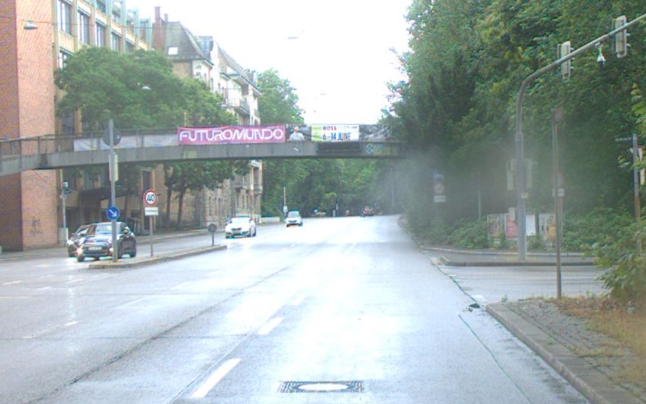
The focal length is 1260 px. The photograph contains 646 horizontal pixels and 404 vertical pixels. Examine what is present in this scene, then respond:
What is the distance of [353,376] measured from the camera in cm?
1238

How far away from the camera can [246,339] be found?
16.4 metres

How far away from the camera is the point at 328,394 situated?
1112cm

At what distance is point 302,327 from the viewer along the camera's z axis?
59.7 ft

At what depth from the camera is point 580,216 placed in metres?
54.8

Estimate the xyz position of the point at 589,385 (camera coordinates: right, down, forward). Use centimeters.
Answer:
(229, 151, 1073)

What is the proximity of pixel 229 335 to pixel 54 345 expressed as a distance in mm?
2290

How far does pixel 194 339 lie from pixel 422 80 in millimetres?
52402

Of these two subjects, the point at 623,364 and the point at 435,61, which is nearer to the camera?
the point at 623,364

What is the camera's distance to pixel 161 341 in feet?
54.3

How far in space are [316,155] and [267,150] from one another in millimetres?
2721

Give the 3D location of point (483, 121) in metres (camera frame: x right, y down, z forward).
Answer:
(7.75, -3.70, 60.37)

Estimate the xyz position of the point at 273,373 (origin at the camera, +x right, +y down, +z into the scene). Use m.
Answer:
(-0.50, 1.66, 12.84)

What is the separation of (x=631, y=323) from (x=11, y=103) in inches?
2523

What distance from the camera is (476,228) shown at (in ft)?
179

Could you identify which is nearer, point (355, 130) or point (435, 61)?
point (435, 61)

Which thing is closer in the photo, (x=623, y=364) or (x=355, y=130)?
(x=623, y=364)

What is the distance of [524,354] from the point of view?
1370 cm

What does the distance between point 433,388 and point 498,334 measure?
4.96 metres

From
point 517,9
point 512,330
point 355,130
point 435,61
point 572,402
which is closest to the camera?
point 572,402

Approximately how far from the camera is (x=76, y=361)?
1443 centimetres

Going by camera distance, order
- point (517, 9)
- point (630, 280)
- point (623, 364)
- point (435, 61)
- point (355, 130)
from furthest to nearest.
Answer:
1. point (355, 130)
2. point (435, 61)
3. point (517, 9)
4. point (630, 280)
5. point (623, 364)

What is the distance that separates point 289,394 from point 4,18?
68130 millimetres
